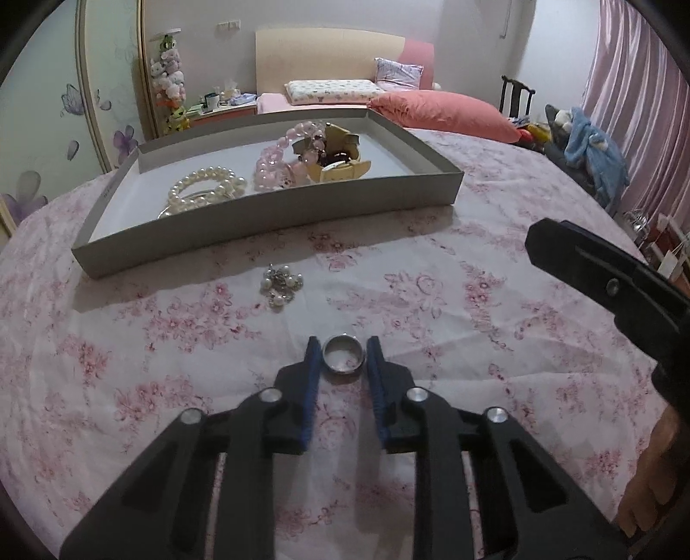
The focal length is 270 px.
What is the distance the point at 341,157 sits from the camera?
22.2cm

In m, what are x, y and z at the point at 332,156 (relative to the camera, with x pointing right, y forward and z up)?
(-0.011, 0.217, 0.111)

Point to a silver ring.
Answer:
[344, 360]

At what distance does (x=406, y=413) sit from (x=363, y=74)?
7.458 feet

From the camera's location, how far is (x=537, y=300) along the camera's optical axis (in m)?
0.158

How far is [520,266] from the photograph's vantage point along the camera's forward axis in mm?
179

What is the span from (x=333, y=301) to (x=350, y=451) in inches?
3.15

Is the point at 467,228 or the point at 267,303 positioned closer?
the point at 267,303

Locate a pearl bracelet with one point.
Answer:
(207,189)

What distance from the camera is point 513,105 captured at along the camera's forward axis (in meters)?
1.675

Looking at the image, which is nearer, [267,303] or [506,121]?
[267,303]

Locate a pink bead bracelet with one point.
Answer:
(276,159)

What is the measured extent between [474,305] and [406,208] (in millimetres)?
97

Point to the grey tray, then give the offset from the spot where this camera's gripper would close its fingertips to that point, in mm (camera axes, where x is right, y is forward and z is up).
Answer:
[268, 215], offset (-50, 35, 78)

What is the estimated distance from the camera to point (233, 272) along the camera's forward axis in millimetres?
154

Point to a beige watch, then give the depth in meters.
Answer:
(339,169), 0.202 meters

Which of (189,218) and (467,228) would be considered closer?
(189,218)

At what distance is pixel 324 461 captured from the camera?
93 millimetres

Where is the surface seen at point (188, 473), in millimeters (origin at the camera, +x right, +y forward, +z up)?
(-36, 40, -44)

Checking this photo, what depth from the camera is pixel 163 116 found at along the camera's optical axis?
1324 mm

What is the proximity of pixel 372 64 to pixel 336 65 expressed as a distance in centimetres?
29.3

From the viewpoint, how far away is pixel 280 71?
144.6cm
